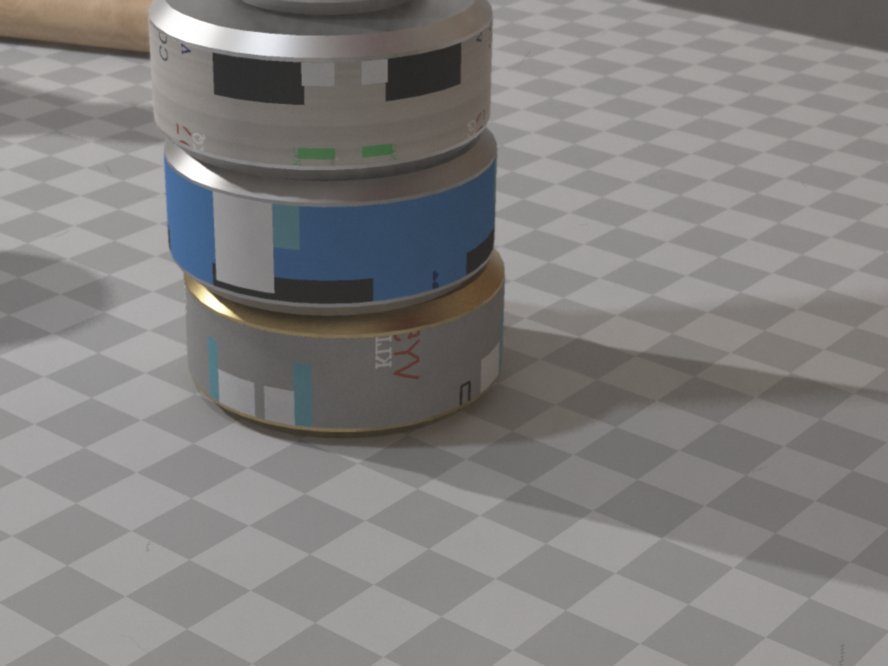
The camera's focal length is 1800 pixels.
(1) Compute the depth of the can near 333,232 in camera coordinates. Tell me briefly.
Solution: That's 427 mm.
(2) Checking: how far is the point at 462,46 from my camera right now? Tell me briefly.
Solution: Maybe 426 mm.
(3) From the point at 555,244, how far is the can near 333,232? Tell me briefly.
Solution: That's roughly 160 mm.
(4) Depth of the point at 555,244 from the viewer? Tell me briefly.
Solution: Somewhere near 575 mm.
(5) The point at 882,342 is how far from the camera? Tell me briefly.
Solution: 514 mm from the camera.
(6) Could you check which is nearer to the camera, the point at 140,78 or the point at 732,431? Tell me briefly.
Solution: Going with the point at 732,431.
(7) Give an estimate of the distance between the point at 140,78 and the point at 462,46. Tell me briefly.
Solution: Best guess: 326 mm.
